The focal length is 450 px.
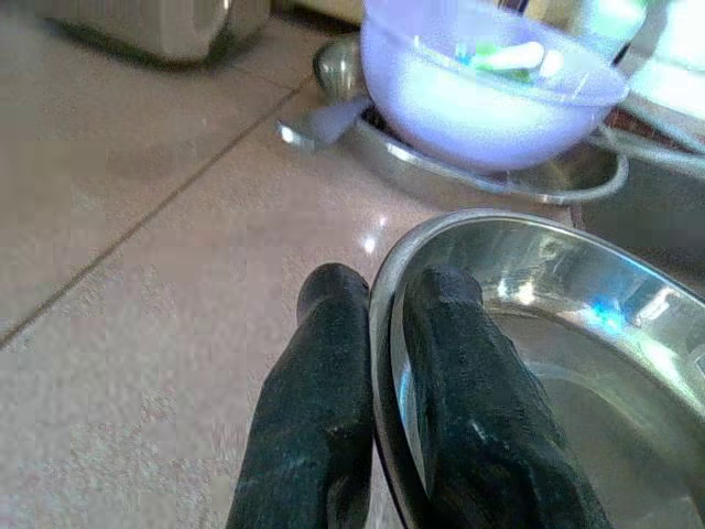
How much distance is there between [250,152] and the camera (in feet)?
0.70

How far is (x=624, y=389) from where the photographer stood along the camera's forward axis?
16.6 centimetres

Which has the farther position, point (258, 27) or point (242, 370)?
point (258, 27)

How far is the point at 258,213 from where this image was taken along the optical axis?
0.608 feet

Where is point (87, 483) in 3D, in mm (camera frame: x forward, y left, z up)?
(103, 63, -50)

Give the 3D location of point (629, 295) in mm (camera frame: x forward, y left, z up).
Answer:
(174, -108, -11)

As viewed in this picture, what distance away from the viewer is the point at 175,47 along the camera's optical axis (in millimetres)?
231

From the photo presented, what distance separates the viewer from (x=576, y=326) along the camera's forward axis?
17.7 centimetres

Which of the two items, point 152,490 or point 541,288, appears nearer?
point 152,490

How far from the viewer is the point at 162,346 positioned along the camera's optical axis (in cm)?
13.3

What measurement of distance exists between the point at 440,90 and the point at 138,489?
6.96 inches

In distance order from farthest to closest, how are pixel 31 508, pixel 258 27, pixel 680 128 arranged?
pixel 680 128 > pixel 258 27 > pixel 31 508

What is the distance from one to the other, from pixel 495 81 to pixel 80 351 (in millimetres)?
175

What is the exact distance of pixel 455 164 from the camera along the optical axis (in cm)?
22.3

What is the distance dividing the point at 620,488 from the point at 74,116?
10.23 inches

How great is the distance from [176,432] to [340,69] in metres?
0.20

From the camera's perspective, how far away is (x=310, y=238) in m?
0.18

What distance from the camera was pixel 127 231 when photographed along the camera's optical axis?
0.16 m

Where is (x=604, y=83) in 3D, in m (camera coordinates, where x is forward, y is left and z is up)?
(0.233, -0.132, 0.099)

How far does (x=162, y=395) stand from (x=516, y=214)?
0.13 meters

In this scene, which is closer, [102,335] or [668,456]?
[102,335]

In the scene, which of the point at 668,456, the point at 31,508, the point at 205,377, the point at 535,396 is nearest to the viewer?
the point at 535,396

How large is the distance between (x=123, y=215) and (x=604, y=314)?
0.19m
